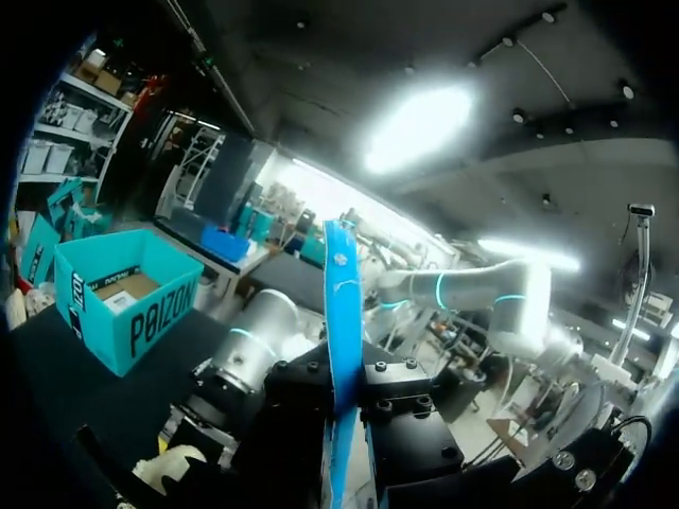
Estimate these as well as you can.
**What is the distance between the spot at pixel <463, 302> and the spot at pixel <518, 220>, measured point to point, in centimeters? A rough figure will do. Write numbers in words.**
Four hundred sixteen centimetres.

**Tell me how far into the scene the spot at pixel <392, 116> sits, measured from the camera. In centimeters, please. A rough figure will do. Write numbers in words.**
Two hundred eighty centimetres.

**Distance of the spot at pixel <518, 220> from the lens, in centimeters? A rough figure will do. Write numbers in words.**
Three hundred twenty-four centimetres.

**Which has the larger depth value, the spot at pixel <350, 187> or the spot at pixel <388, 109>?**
The spot at pixel <350, 187>.

